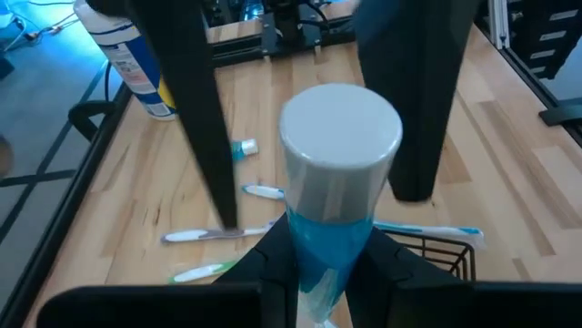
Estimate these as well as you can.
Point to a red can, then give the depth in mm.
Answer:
Not in frame.
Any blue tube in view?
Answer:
Yes.
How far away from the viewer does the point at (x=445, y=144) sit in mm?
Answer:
412
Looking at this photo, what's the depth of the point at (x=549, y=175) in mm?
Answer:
355
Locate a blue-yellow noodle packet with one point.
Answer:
Blue-yellow noodle packet not found.
